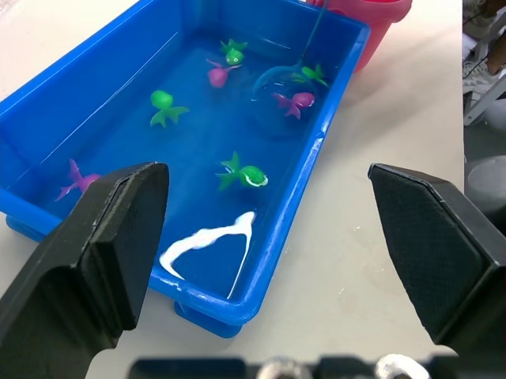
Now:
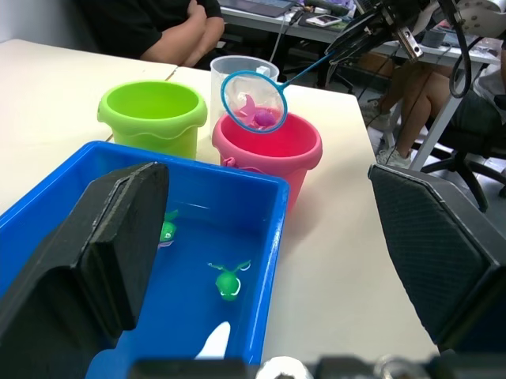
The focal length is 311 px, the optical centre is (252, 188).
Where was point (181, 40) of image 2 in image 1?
out of view
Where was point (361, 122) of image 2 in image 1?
[459, 2]
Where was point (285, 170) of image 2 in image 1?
[370, 16]
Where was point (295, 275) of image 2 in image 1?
[356, 120]
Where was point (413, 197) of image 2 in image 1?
on the gripper
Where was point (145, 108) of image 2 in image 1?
out of view
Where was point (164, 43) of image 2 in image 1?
out of view
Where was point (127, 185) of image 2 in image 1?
on the gripper
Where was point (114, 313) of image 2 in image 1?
on the gripper
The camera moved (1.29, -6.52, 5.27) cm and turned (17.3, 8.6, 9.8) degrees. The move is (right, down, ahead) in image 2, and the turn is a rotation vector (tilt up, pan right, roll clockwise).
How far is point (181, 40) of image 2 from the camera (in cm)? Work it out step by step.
Match in image 1: out of view, so can't triangulate
Depth ~ 90.2 cm
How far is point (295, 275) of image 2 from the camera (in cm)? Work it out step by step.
Match in image 1: (356, 120)
Lens distortion: small
With the camera's turn undone = (356, 120) rotated by (-17.3, -8.6, -9.8) degrees = (300, 204)
Shift in y = 204 - 275 = -71 px
Pixels from centre = 204 - 188 = 16 px
Depth = (focal length * move down - pixels from centre * move ahead) / shift = (311 * (-6.52) - 16 * 5.27) / (-71) = (-2027.72 - 84.32) / (-71) = -2112.04 / (-71) = 29.7 cm
